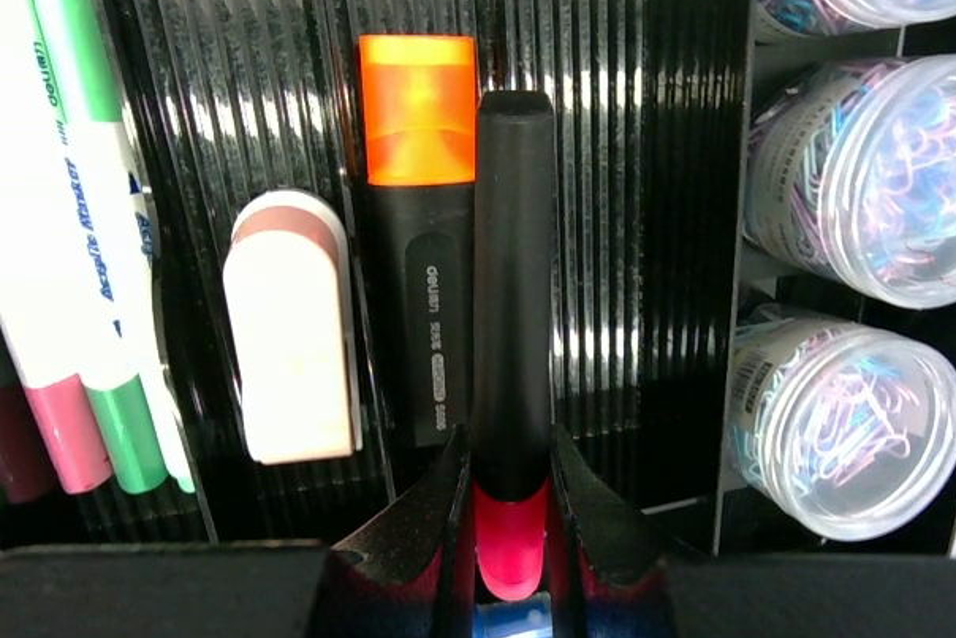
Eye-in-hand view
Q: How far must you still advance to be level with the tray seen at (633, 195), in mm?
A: about 65 millimetres
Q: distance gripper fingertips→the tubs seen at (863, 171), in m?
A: about 0.103 metres
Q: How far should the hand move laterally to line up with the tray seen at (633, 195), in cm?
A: right by 3.4 centimetres
